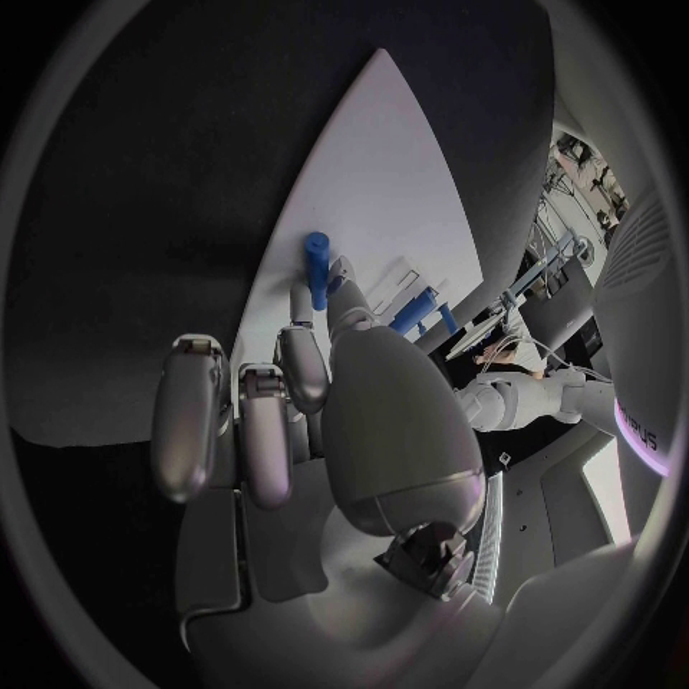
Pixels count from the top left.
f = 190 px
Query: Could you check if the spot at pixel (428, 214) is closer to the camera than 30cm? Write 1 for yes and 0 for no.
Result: 1
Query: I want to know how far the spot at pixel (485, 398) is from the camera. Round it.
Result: 35cm
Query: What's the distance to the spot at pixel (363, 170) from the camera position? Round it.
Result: 9cm
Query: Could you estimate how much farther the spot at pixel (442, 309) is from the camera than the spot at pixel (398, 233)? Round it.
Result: 15cm
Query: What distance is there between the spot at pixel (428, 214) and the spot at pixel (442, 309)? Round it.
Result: 19cm
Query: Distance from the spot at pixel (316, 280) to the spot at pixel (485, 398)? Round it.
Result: 42cm
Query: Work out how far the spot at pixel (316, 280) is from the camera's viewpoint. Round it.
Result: 12cm
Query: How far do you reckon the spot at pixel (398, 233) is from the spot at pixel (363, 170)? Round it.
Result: 6cm
